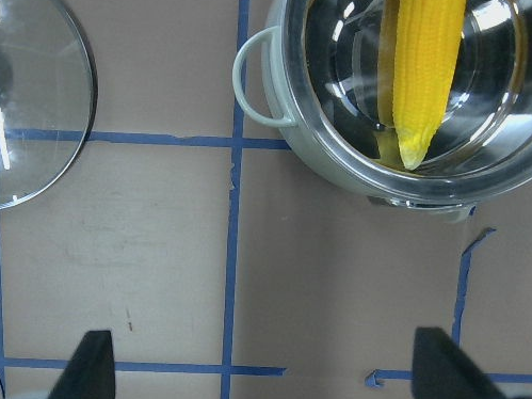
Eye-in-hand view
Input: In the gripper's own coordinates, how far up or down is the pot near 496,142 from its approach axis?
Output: It's 0.050 m up.
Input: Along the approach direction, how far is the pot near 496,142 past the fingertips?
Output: Around 0.263 m to go.
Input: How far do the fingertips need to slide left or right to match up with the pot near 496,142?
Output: Best guess: 0.201 m right.
